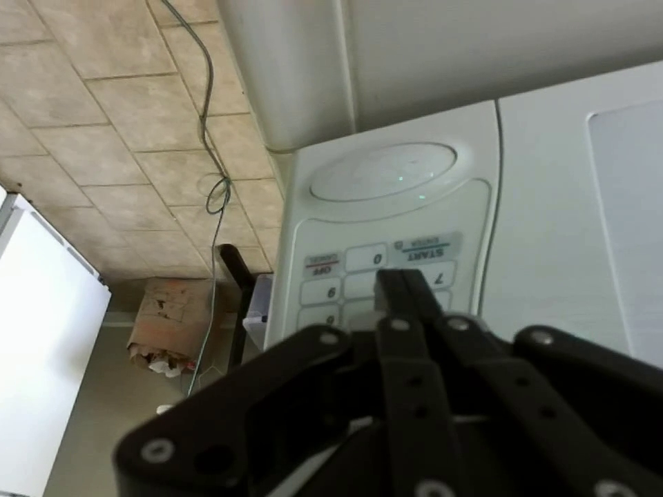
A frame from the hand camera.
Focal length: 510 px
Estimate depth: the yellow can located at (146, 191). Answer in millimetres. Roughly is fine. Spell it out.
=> No yellow can visible.
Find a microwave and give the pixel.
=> (545, 221)
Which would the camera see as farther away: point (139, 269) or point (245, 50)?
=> Point (139, 269).
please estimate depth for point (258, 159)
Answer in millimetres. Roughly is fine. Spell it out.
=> One thousand seven hundred thirty-six millimetres.
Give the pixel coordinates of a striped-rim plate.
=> Not found.
